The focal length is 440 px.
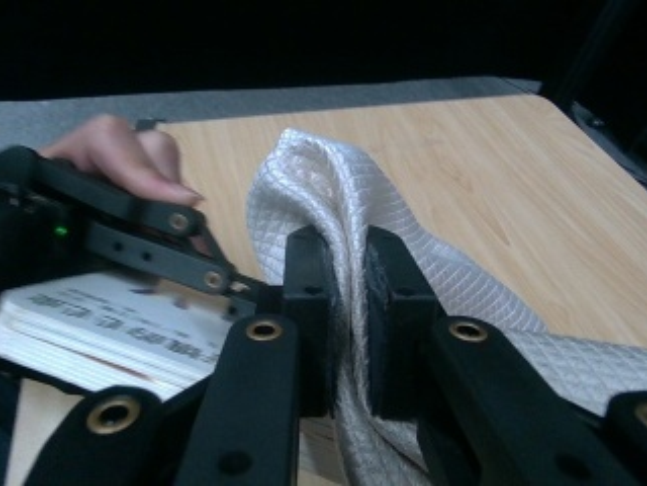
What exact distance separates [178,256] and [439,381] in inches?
5.14

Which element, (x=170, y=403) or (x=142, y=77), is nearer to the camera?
(x=170, y=403)

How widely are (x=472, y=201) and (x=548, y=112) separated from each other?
0.225m

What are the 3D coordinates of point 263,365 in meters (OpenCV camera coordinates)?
(-0.009, 0.018, 0.063)

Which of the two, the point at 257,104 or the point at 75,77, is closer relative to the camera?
the point at 75,77

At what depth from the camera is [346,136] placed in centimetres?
49.8

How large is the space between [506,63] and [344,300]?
149.8 cm

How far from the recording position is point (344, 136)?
49.8 centimetres

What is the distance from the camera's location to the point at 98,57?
1147 mm

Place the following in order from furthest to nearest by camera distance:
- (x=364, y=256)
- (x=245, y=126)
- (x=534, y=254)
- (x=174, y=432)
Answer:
(x=245, y=126)
(x=534, y=254)
(x=364, y=256)
(x=174, y=432)

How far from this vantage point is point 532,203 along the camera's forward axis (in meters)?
0.457

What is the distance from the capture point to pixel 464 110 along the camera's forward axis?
22.00 inches

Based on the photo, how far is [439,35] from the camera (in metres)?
1.250

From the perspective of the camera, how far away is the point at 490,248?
1.347 ft

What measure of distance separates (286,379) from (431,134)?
0.496 m

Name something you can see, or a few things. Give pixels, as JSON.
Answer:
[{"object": "cloth", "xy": [476, 294]}, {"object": "book", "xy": [100, 325]}]

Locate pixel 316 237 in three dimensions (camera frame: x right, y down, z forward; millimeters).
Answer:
(-2, -1, 104)

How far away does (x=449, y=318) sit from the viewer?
0.076 metres
